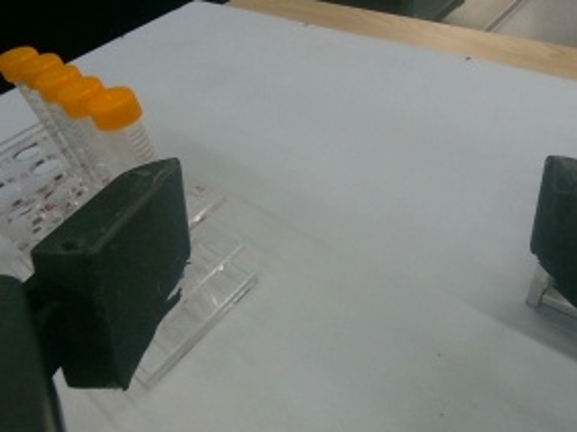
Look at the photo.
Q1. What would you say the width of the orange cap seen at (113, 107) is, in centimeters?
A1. 2.1 cm

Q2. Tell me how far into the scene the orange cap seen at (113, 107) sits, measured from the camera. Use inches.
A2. 7.5 in

